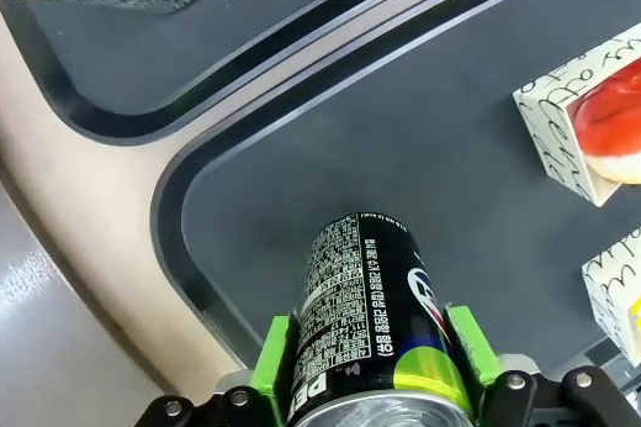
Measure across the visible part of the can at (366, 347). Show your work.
Physical size: about 4.3 cm
Endpoints: (297, 350), (450, 345)
Size in pixels = sqrt((450 - 297)^2 + (350 - 345)^2) = 153 px
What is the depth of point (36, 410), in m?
0.276
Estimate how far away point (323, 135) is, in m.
0.221
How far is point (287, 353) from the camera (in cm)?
12.4
